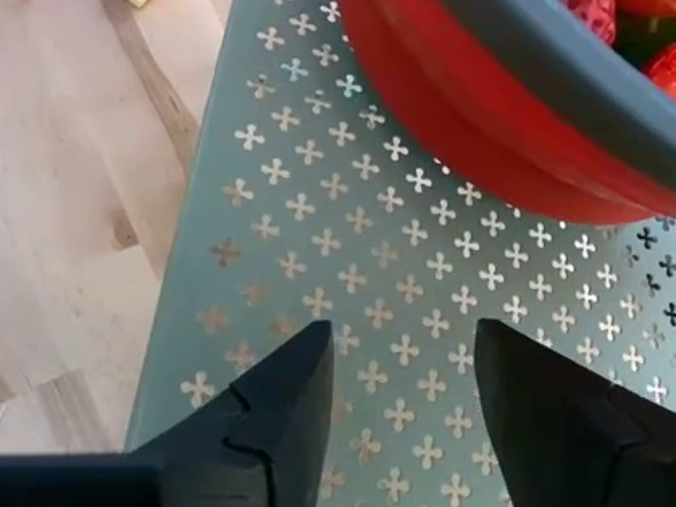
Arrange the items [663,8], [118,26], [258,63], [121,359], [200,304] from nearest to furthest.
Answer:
1. [663,8]
2. [200,304]
3. [258,63]
4. [121,359]
5. [118,26]

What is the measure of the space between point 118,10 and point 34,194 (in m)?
0.113

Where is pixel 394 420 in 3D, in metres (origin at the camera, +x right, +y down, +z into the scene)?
(0.014, 0.040, 0.126)

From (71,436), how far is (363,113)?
0.603 feet

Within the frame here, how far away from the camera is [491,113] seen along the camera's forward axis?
9.4 centimetres

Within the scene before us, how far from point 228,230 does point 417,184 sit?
0.176 feet

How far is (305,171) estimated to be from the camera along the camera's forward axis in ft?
0.458

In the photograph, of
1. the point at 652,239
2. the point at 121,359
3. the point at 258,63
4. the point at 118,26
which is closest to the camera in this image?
the point at 258,63

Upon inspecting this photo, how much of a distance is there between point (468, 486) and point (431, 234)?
0.065m

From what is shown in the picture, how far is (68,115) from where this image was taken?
0.266 metres

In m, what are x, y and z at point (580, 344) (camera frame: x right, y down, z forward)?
(0.069, 0.026, 0.146)

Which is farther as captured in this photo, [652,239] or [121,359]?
[121,359]

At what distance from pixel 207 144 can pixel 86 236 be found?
0.145m

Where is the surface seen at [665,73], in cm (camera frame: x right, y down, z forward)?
(6.5, -3.6, 10.0)

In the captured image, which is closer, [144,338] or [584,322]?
[584,322]

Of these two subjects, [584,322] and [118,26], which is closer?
[584,322]

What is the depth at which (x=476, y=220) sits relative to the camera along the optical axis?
149 mm

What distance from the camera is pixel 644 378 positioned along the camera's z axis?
14.9 cm

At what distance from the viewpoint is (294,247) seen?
5.22 inches

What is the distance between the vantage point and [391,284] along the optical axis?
5.37 inches

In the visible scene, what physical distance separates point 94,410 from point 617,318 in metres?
0.210

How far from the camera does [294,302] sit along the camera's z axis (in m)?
0.129

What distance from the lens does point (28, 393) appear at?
0.745 feet
